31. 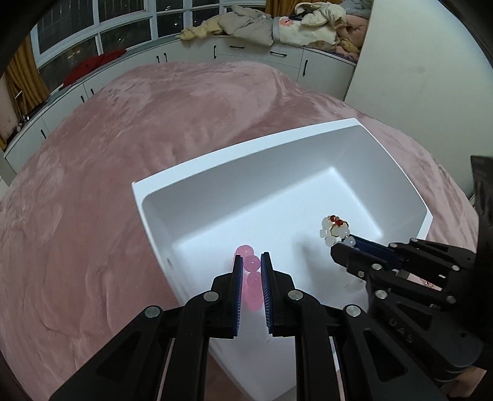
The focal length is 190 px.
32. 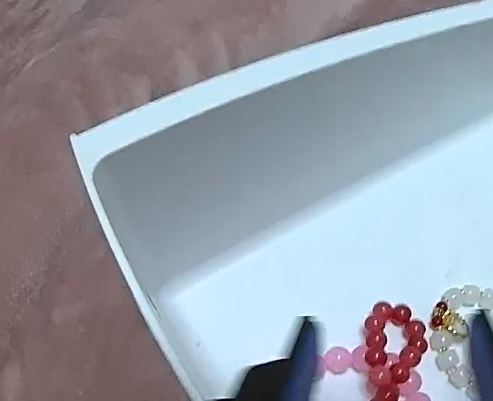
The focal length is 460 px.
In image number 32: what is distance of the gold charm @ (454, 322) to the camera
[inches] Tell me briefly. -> Approximately 8.0 inches.
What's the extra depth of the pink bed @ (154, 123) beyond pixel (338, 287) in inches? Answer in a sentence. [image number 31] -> The pink bed @ (154, 123) sits 2.1 inches further back.
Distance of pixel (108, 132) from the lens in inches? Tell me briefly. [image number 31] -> 12.9 inches.
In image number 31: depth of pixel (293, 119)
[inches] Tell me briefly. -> Depth: 13.6 inches.
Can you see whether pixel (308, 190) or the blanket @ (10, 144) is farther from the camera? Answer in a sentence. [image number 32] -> The blanket @ (10, 144) is farther.
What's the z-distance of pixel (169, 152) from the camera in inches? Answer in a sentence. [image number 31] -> The depth is 9.7 inches.
